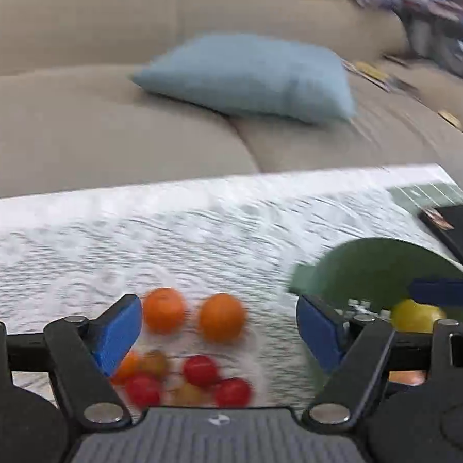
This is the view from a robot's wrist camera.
Hey, how wide's the orange at (222, 315) in cm?
4.1 centimeters
what is distance between the orange at (222, 315) and the light blue cushion at (231, 73)
Measure in cm.
54.1 centimeters
How much distance separates the camera from the orange at (222, 315) in cm?
32.7 centimeters
Please identify which of the yellow-green fruit at (409, 315) and the light blue cushion at (231, 73) is nearest the camera.
The yellow-green fruit
